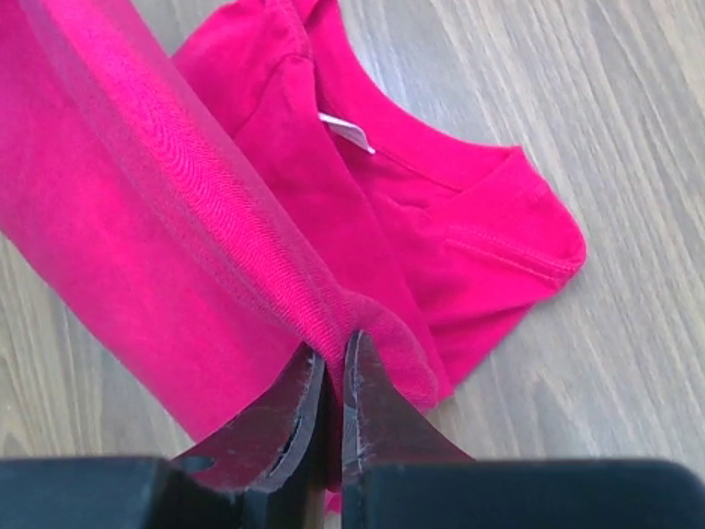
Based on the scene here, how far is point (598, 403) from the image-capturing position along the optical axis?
0.29 m

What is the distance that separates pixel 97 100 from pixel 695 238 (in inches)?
10.94

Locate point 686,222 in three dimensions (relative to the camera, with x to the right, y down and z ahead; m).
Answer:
(0.169, -0.021, 0.298)

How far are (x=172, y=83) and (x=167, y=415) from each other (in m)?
0.21

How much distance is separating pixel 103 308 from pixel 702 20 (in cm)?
34.2

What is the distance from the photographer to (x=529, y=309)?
11.73 inches

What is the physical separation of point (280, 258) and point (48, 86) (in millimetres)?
184

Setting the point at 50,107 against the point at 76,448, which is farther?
the point at 76,448

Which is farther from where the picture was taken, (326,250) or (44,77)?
(326,250)

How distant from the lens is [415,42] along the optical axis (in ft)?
1.11

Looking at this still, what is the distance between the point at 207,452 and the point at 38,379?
0.974 feet

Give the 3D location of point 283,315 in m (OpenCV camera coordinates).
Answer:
(-0.015, 0.011, 0.132)

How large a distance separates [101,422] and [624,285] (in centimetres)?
28.2

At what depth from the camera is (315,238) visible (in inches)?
12.19

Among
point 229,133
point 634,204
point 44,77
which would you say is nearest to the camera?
point 44,77

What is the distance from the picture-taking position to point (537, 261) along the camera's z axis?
0.29 m

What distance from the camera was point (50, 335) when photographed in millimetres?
333

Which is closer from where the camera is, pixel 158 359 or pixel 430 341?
pixel 158 359

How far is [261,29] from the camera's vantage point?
322mm

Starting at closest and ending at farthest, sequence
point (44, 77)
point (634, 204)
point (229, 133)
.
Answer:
point (44, 77), point (634, 204), point (229, 133)

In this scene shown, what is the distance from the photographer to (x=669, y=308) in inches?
11.45

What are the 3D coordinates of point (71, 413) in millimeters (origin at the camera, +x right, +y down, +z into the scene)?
(-152, 81, 322)

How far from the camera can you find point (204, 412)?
26.3 centimetres
